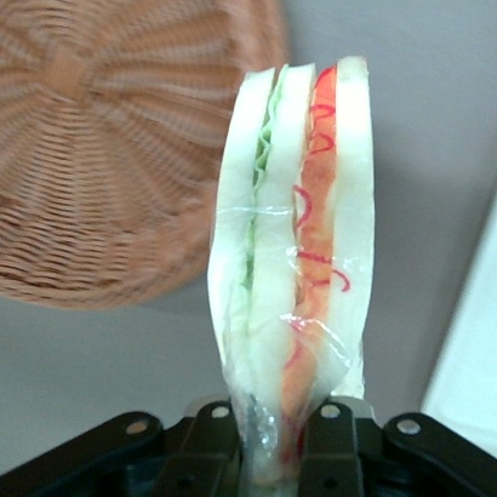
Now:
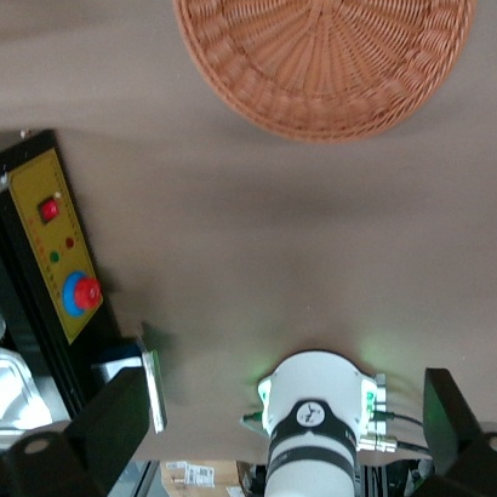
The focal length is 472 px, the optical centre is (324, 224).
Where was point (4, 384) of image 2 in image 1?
out of view
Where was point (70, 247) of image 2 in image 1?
out of view
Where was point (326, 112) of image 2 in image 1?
[35, 247]
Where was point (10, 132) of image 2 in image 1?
out of view
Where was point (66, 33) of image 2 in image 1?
out of view
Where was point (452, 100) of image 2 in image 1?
hidden
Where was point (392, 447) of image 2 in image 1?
out of view
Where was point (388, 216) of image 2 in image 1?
hidden
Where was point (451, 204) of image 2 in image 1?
hidden
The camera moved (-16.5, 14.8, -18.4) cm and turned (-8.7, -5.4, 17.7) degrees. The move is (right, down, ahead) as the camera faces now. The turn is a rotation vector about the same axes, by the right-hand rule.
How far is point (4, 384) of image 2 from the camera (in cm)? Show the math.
Match in image 1: out of view, so can't triangulate
Depth by eye ~ 63.4 cm
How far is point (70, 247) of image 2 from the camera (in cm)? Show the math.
Match in image 1: out of view, so can't triangulate
Depth by eye ~ 60.7 cm
